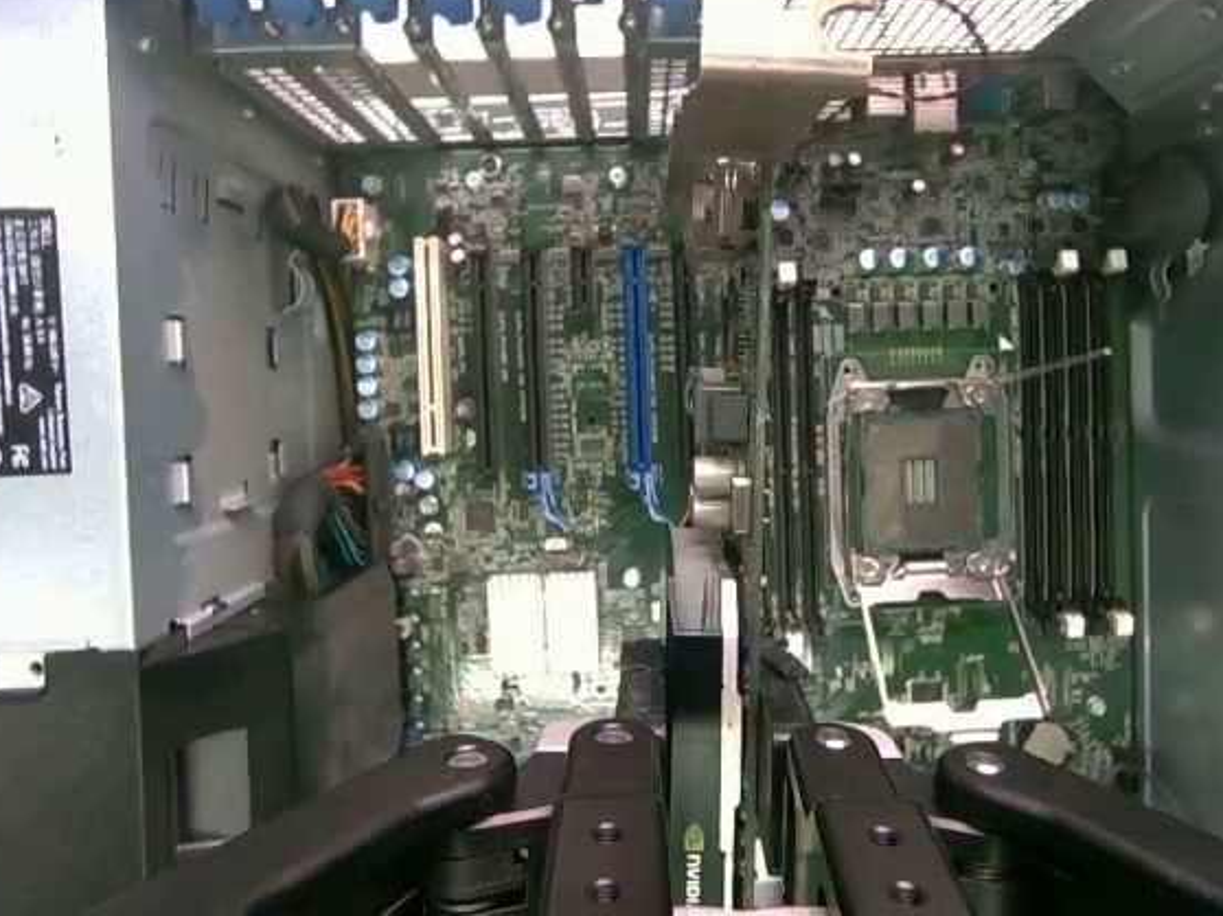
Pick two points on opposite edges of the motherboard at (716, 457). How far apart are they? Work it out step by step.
True size: about 30.3 cm
Edges: (391, 469), (1125, 444)
Size in pixels = sqrt((1125 - 391)^2 + (469 - 444)^2) = 734 px
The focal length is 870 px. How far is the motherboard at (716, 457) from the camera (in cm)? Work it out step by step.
Depth = focal length * true size / size in pixels = 870 * 30.3 / 734 = 35.9 cm
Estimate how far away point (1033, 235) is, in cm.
35.8
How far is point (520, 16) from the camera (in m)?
0.24
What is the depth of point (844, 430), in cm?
35.6
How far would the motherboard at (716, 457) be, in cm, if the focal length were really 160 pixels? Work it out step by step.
Depth = focal length * true size / size in pixels = 160 * 30.3 / 734 = 6.6 cm
